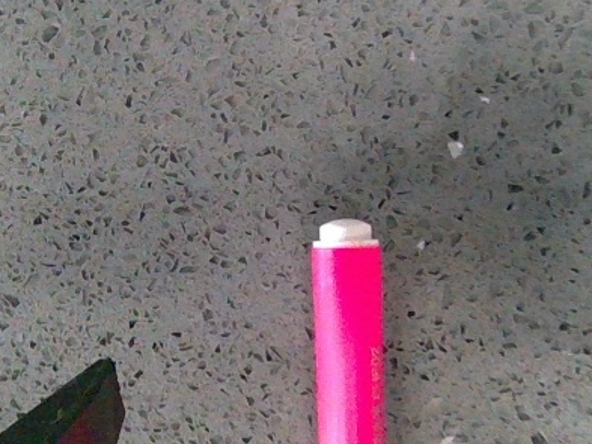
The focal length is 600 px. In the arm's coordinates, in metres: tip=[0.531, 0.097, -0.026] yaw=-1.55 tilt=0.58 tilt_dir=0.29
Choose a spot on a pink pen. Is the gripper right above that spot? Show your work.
Pink pen: at (351, 404)
Spot straight below the gripper: (366, 352)
Offset right in the picture: about -0.002 m
Offset up in the picture: about -0.012 m
Picture right, in the arm's axes = (cos(yaw), sin(yaw)) = (cos(-1.55), sin(-1.55)) = (0.021, -1.000)
Picture up, in the arm's axes = (-sin(yaw), cos(yaw)) = (1.000, 0.021)
Move = offset right * picture right + offset up * picture up = -0.002 * (0.021, -1.000) + (-0.012) * (1.000, 0.021) = (-0.012, 0.002) m
New position = tip + move = (0.531, 0.097) + (-0.012, 0.002) = (0.519, 0.099) m
Length of the move = sqrt((-0.012)^2 + 0.002^2) = 0.012 m
Lined up (within 0.02 m)? 0.012 < 0.02, so yes
